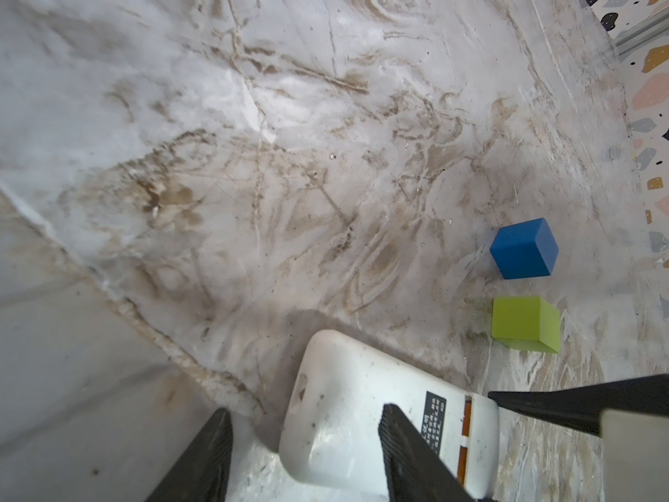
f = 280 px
<question>To put the solid blue cube seen at (524, 249) at the image centre by sliding the object itself, should it move right or left?</question>
<answer>left</answer>
<question>When adding a border on one side to centre the solid blue cube seen at (524, 249), which side is left without a border, right or left?</question>
<answer>left</answer>
